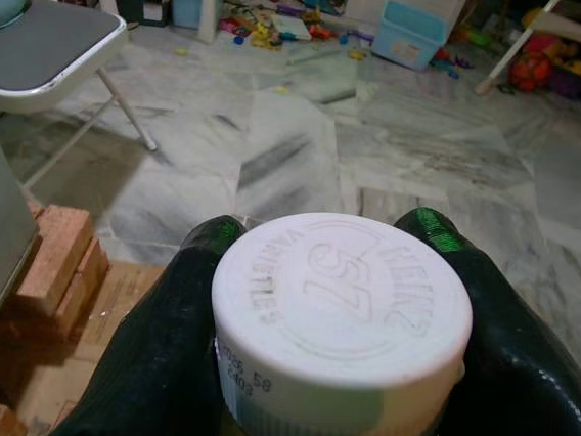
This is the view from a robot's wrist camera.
Along the viewing direction, how far away is the spot at 101,228, in inches? Round it.
40
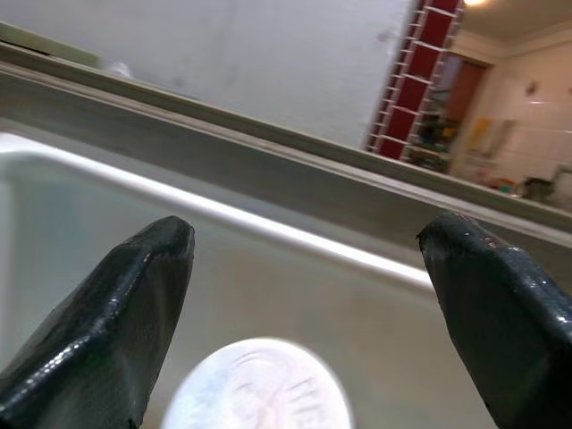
Along the viewing direction, how far away is the spot at 472,305, in inches? Round it.
3
